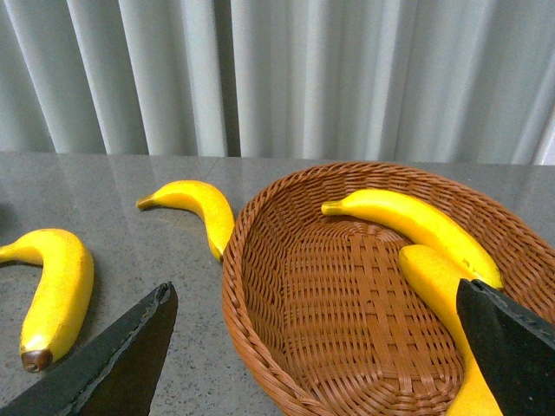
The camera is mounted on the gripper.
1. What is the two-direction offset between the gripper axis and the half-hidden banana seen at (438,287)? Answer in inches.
To center the half-hidden banana seen at (438,287) on the tool axis, the gripper moves 4.7 in to the right and 4.6 in down.
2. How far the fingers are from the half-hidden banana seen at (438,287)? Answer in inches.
About 8.3 in from the half-hidden banana seen at (438,287).
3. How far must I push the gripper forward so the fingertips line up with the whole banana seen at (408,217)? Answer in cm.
Roughly 23.4 cm.
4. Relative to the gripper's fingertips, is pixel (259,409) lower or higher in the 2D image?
Pixel (259,409) is lower in the 2D image.
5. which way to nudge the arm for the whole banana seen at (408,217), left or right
Right, no doubt.
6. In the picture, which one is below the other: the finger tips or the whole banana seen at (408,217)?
The finger tips appear below the whole banana seen at (408,217) in the picture.
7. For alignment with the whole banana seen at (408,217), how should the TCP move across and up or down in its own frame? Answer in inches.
The in-plane displacement from the gripper axis to the whole banana seen at (408,217) amounts to 5.0 in to the right and 4.6 in down.
